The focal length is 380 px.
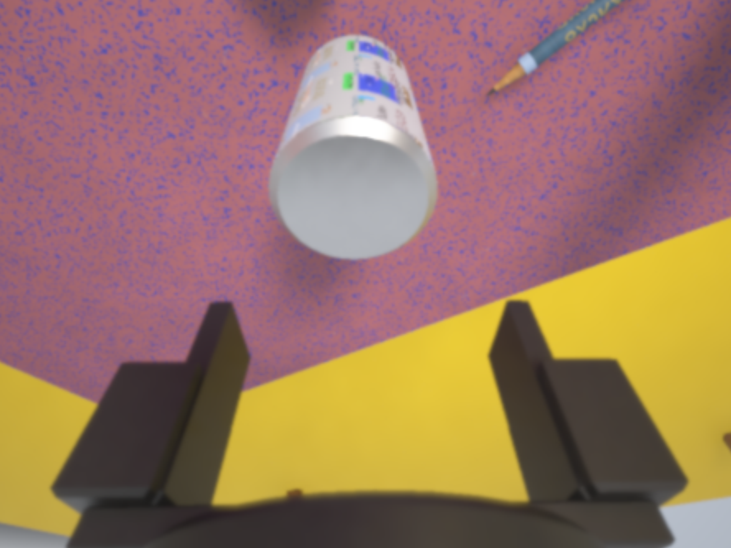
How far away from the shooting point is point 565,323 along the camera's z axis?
1494 mm

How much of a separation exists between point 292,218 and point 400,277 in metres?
0.21

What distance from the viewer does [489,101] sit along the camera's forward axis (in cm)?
23.4

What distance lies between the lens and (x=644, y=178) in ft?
0.91

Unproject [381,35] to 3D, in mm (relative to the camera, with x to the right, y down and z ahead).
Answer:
(10, -138, 207)

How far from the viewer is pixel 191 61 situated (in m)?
0.22

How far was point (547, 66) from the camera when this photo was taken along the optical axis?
0.719ft

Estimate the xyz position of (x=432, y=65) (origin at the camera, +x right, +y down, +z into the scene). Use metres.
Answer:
(0.041, -0.127, 0.218)

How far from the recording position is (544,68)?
0.22m

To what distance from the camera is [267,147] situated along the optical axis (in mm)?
257

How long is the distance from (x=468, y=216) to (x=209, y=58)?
211 millimetres

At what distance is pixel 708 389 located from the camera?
1890 millimetres

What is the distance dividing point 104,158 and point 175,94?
78 mm

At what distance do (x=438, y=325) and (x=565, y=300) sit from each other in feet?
1.55
